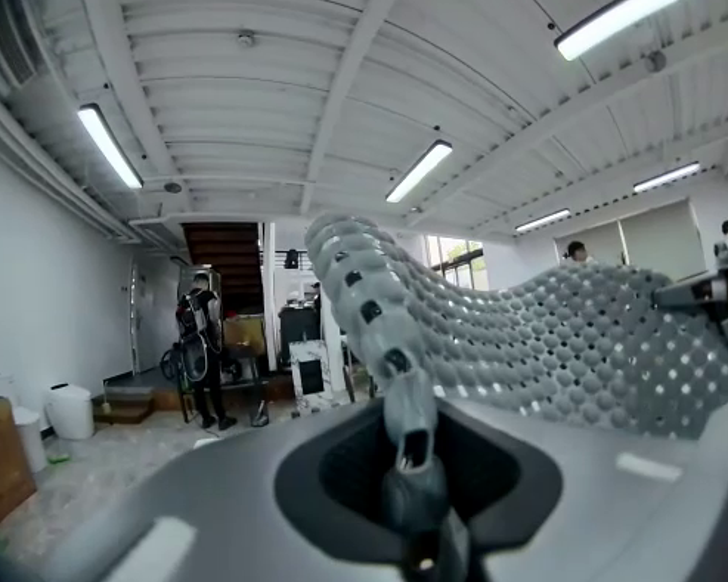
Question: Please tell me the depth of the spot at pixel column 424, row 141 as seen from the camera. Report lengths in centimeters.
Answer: It's roughly 199.7 centimeters from the lens.

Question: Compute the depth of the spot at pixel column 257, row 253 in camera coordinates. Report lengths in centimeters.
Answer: Estimated at 376.7 centimeters.

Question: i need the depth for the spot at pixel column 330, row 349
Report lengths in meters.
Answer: Around 3.142 meters.

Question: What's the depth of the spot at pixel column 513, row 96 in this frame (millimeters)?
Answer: Estimated at 1258 millimeters.

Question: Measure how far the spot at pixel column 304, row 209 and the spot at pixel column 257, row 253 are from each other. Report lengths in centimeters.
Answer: It's about 131.6 centimeters.

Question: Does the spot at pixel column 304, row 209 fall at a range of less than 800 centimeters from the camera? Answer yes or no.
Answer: yes

